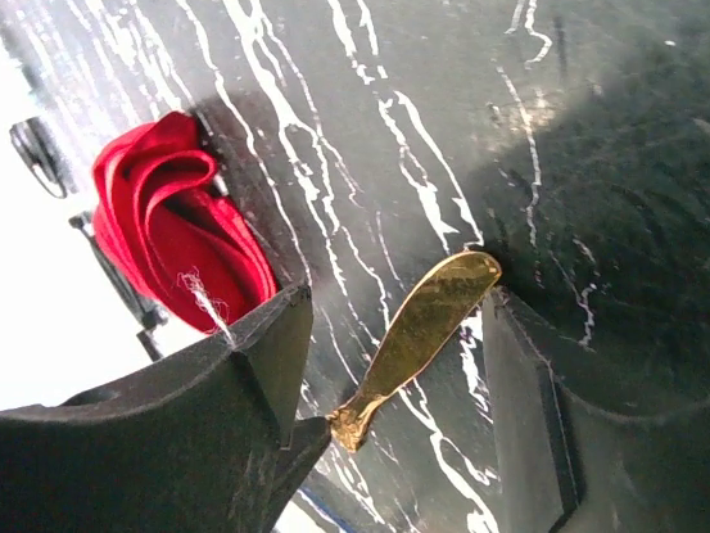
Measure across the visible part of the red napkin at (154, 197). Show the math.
Actual size: about 8.3 cm
Edge pixels: (123, 135), (202, 290)
Size in the image = sqrt((202 - 123)^2 + (290 - 135)^2) = 174 px
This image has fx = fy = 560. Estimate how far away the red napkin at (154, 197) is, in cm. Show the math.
Depth = focal length * actual size / size in the image = 560 * 8.3 / 174 = 26.7 cm
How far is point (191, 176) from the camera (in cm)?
24.4
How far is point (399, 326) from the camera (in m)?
0.17
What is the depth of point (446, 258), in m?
0.16
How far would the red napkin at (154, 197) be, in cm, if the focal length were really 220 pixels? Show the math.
Depth = focal length * actual size / size in the image = 220 * 8.3 / 174 = 10.5 cm
